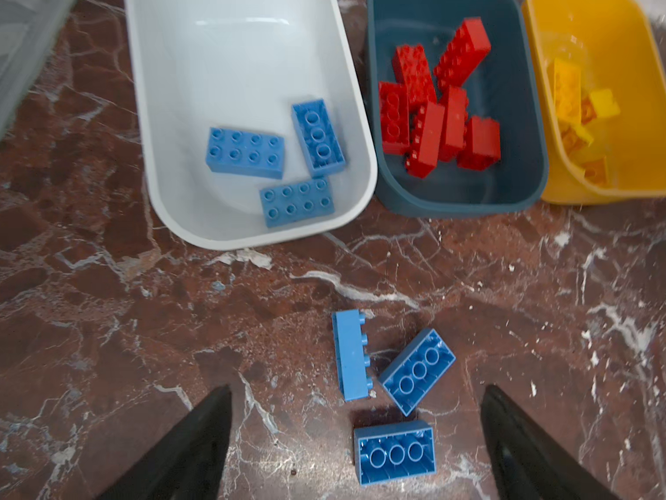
the blue brick seen at (x=423, y=362) width (real) ... 3.8 cm
3D dist the white tub seen at (x=239, y=46) to the yellow tub seen at (x=588, y=25) ... 43.1 cm
distance from camera to the blue brick seen at (x=423, y=362) ... 25.4 cm
farther of the white tub seen at (x=239, y=46) and the yellow tub seen at (x=588, y=25) ... the yellow tub
the blue brick seen at (x=423, y=362) end-to-end length ... 6.5 cm
